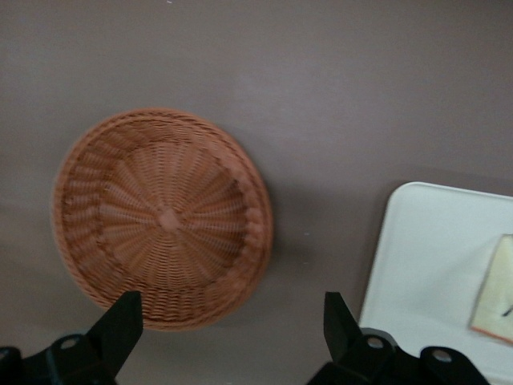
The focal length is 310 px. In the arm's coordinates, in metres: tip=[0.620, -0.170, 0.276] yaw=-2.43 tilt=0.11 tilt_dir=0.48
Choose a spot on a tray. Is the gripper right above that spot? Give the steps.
Tray: pixel (417, 265)
Where the gripper would land: (266, 214)
Gap right in the picture: about 0.202 m
Gap up in the picture: about -0.079 m
Picture right, in the arm's axes = (cos(yaw), sin(yaw)) = (cos(-2.43), sin(-2.43)) = (-0.757, -0.653)
Picture up, in the arm's axes = (-sin(yaw), cos(yaw)) = (0.653, -0.757)
Move = gap right * picture right + gap up * picture up = 0.202 * (-0.757, -0.653) + (-0.079) * (0.653, -0.757) = (-0.205, -0.072) m
Goal = tip + move = (0.620, -0.170) + (-0.205, -0.072) = (0.415, -0.242) m
Length of the move = sqrt((-0.205)^2 + (-0.072)^2) = 0.217 m
Lined up (within 0.02 m)? 0.217 >= 0.02, so no
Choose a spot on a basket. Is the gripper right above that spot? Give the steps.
Basket: pixel (164, 216)
Where the gripper would land: (266, 214)
Gap right in the picture: about -0.148 m
Gap up in the picture: about -0.014 m
Picture right, in the arm's axes = (cos(yaw), sin(yaw)) = (cos(-2.43), sin(-2.43)) = (-0.757, -0.653)
Picture up, in the arm's axes = (-sin(yaw), cos(yaw)) = (0.653, -0.757)
Move = gap right * picture right + gap up * picture up = -0.148 * (-0.757, -0.653) + (-0.014) * (0.653, -0.757) = (0.103, 0.107) m
Goal = tip + move = (0.620, -0.170) + (0.103, 0.107) = (0.723, -0.063) m
Length of the move = sqrt(0.103^2 + 0.107^2) = 0.149 m
Lined up (within 0.02 m)? 0.149 >= 0.02, so no
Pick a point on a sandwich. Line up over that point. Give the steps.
Sandwich: pixel (495, 290)
Where the gripper would land: (266, 214)
Gap right in the picture: about 0.307 m
Gap up in the picture: about -0.113 m
Picture right, in the arm's axes = (cos(yaw), sin(yaw)) = (cos(-2.43), sin(-2.43)) = (-0.757, -0.653)
Picture up, in the arm's axes = (-sin(yaw), cos(yaw)) = (0.653, -0.757)
Move = gap right * picture right + gap up * picture up = 0.307 * (-0.757, -0.653) + (-0.113) * (0.653, -0.757) = (-0.306, -0.115) m
Goal = tip + move = (0.620, -0.170) + (-0.306, -0.115) = (0.314, -0.285) m
Length of the move = sqrt((-0.306)^2 + (-0.115)^2) = 0.327 m
Lined up already (within 0.02 m)? 0.327 >= 0.02, so no
